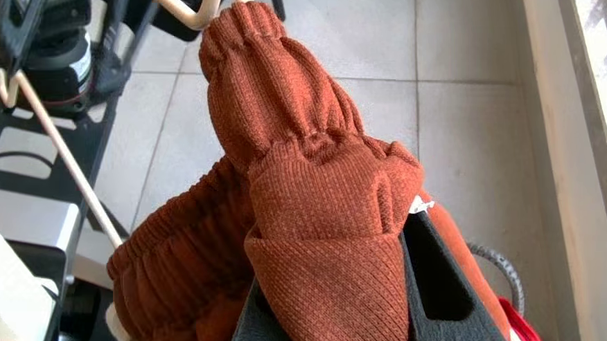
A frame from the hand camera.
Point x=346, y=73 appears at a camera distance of 115.3 centimeters.
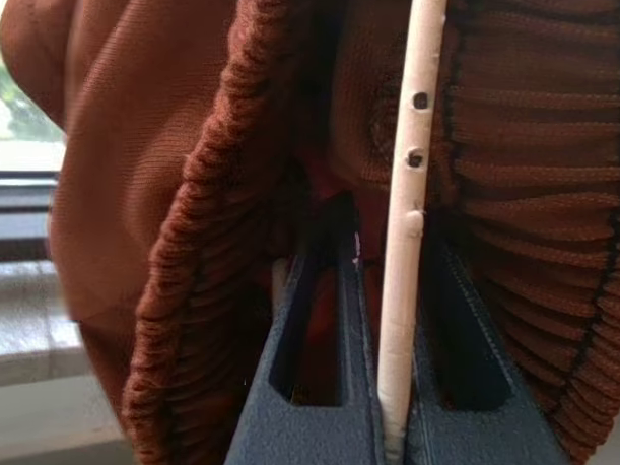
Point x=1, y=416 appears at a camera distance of 62.9 centimeters.
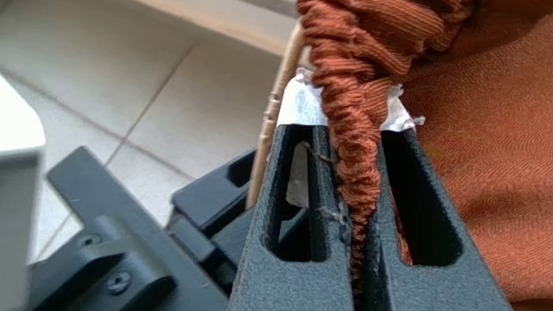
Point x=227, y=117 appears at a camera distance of 102.2 centimeters.
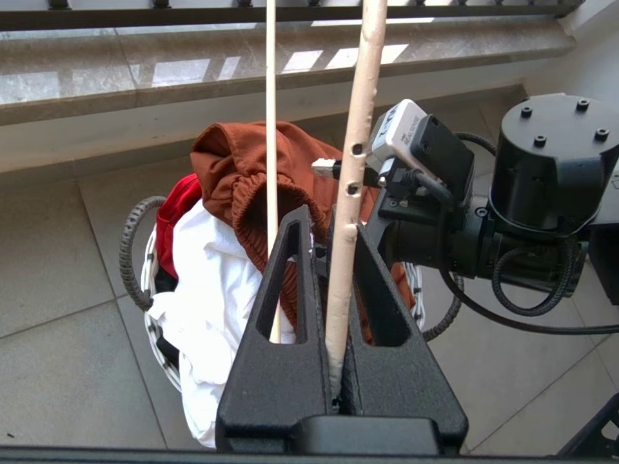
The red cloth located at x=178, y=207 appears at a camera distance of 46.0 centimeters.
